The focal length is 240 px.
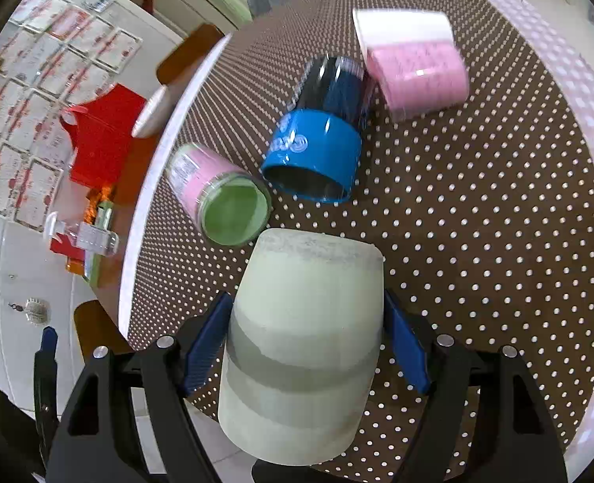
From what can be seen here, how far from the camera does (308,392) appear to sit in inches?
3.07

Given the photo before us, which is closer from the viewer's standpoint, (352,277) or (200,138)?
(352,277)

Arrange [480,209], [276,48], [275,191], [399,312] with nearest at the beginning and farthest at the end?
[399,312]
[480,209]
[275,191]
[276,48]

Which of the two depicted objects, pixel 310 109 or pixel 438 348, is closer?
pixel 438 348

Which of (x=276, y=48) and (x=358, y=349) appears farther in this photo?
(x=276, y=48)

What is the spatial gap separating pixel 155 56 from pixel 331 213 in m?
1.474

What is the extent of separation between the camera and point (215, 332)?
9.0 cm

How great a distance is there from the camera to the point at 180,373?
6.2 centimetres

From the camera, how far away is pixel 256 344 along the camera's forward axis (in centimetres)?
8.5

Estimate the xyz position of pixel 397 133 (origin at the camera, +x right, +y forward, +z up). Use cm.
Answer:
(8.1, 17.0, 8.6)

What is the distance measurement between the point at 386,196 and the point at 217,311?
13.4 cm

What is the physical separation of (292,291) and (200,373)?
1.80 inches

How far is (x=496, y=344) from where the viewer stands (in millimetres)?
100

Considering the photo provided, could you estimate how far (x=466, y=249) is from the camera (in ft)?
0.414

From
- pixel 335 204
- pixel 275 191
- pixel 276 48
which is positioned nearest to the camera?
pixel 335 204

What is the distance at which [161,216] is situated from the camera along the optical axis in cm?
34.9

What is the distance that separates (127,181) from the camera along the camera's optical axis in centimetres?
57.0

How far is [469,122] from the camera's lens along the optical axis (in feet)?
0.448

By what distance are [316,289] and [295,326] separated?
0.049ft

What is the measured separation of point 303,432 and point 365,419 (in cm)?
8.5

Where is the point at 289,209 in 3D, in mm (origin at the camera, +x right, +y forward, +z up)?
(-7, 210, 28)

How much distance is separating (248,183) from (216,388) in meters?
0.199

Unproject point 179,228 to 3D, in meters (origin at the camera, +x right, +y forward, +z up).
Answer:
(-0.162, 0.306, 0.016)
